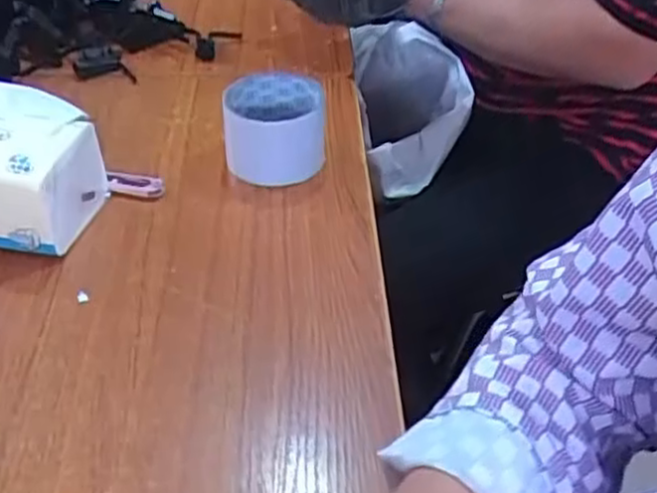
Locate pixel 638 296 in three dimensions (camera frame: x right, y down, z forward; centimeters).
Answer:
(13.4, 2.2, 32.7)

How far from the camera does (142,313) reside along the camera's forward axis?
0.482 metres

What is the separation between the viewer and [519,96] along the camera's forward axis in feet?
2.657

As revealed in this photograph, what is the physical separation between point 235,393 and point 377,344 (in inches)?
3.84

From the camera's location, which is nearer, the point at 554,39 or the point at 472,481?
the point at 472,481

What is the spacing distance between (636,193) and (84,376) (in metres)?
0.320

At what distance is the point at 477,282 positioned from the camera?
77.6cm

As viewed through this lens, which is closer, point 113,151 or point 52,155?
point 52,155

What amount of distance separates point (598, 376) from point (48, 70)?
62.0 cm

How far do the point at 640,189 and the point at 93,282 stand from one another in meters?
0.351

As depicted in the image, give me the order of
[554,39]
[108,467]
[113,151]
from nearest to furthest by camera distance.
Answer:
[108,467]
[113,151]
[554,39]

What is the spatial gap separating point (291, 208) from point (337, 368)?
0.161m

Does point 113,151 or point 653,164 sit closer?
point 653,164

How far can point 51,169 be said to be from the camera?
0.486 m

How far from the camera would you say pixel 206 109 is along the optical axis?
0.678 meters

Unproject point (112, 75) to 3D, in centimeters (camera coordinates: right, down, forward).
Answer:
(-21.7, -17.2, 72.2)

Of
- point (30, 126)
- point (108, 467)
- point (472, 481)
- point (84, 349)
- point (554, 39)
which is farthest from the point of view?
point (554, 39)

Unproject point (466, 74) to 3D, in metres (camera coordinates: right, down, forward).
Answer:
(0.149, -0.187, 0.803)

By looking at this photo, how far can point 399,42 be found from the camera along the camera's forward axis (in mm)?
889

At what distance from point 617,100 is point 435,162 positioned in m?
0.187

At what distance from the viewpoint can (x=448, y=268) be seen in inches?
30.56

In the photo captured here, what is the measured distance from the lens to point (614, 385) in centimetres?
35.3

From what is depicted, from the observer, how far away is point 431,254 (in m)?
0.777
